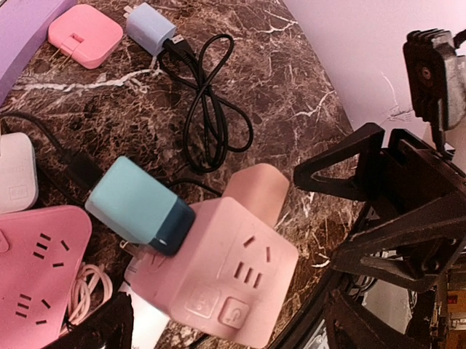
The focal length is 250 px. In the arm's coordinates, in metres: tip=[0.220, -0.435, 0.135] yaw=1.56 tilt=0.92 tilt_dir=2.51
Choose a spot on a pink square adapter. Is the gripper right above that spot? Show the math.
Pink square adapter: at (223, 285)
Spot straight below the gripper: (225, 305)
Error right in the picture ≈ -0.001 m
Error up in the picture ≈ 0.009 m
Picture right, in the arm's axes = (cos(yaw), sin(yaw)) = (cos(1.56), sin(1.56)) = (0.011, 1.000)
Picture up, in the arm's axes = (-sin(yaw), cos(yaw)) = (-1.000, 0.011)
Move = error right × picture right + error up × picture up = -0.001 × (0.011, 1.000) + 0.009 × (-1.000, 0.011) = (-0.009, -0.001) m
Target = tip + move = (0.220, -0.435) + (-0.009, -0.001) = (0.211, -0.436) m
Length of the move = √((-0.009)² + (-0.001)²) = 0.009 m
Lined up (within 0.02 m)? 0.009 < 0.02, so yes
